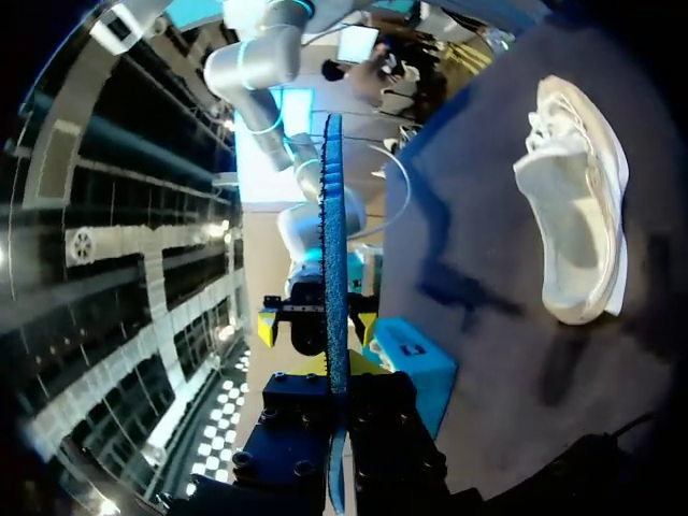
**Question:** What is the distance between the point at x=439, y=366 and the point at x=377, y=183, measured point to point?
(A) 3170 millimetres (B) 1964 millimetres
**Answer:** (B) 1964 millimetres

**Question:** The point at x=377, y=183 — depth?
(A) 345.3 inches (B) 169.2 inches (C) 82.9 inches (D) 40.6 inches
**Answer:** (C) 82.9 inches

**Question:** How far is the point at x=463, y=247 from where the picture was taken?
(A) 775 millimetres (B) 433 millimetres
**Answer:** (B) 433 millimetres

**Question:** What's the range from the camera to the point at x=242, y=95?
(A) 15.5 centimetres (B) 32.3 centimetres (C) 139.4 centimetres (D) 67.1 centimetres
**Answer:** (B) 32.3 centimetres

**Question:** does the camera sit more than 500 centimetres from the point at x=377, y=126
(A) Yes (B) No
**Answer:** (B) No

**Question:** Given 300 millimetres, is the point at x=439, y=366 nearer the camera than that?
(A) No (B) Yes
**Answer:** (A) No

